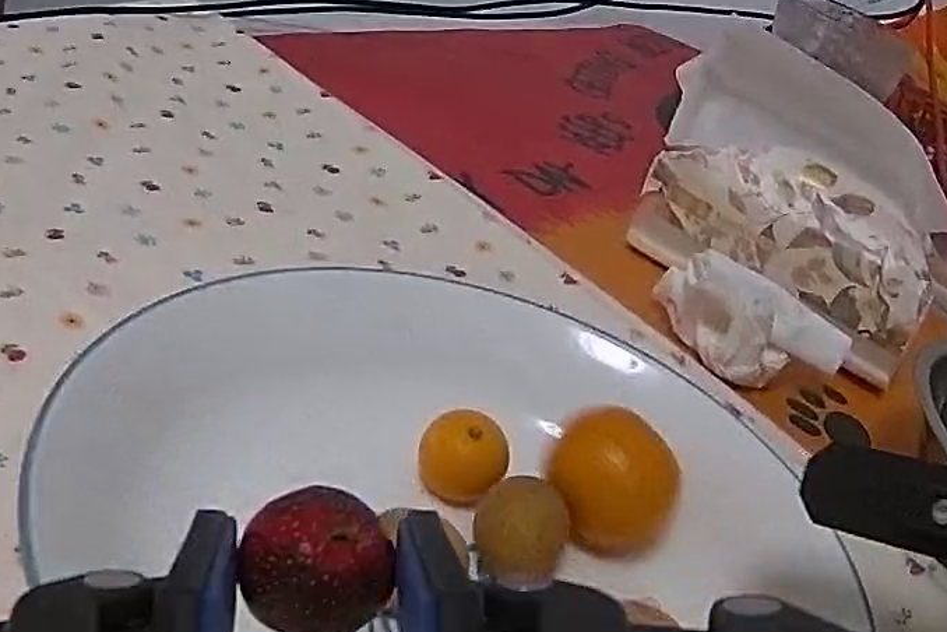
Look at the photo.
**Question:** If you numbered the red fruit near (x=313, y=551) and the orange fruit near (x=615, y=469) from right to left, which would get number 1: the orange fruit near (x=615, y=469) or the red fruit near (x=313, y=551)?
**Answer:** The orange fruit

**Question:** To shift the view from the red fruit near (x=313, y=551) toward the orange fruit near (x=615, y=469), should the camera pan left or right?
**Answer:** Right

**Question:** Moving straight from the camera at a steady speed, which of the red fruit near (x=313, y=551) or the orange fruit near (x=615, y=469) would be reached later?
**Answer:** The orange fruit

